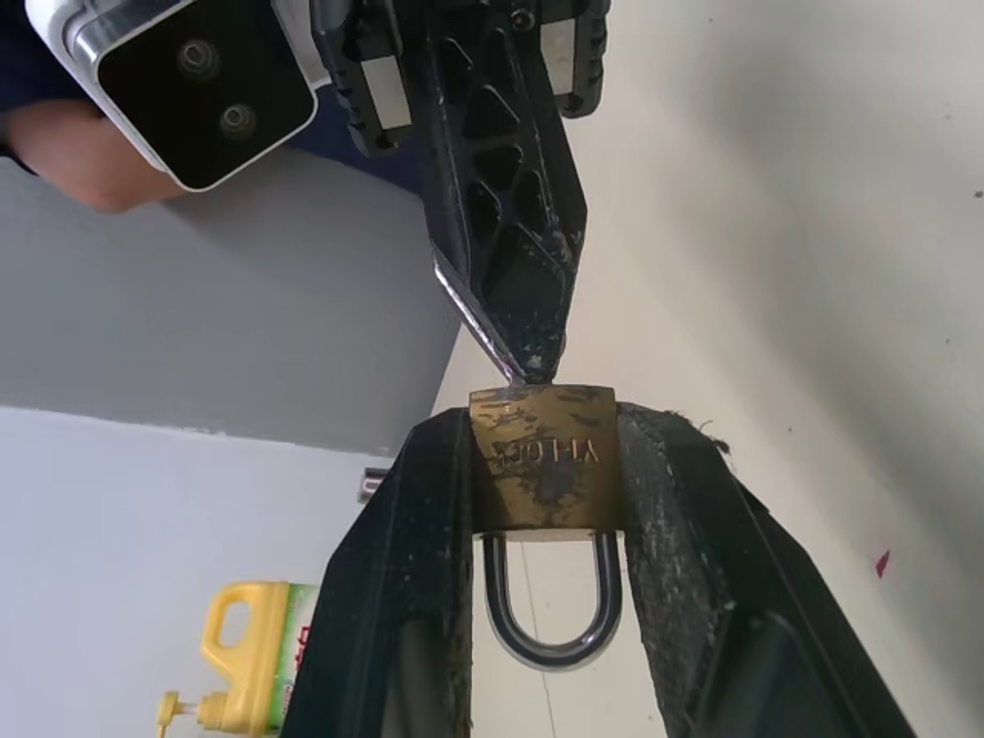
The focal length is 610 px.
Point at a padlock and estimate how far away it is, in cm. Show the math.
Position in the image: (548, 472)
Endpoints: (545, 387), (555, 669)
Size in the image = √((555 - 545)² + (669 - 387)²) = 282 px
Actual size ≈ 4.6 cm
Distance = focal length · actual size / size in the image = 610 · 4.6 / 282 = 10.0 cm
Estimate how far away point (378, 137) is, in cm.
14.0
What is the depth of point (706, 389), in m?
0.237
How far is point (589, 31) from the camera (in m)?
0.124
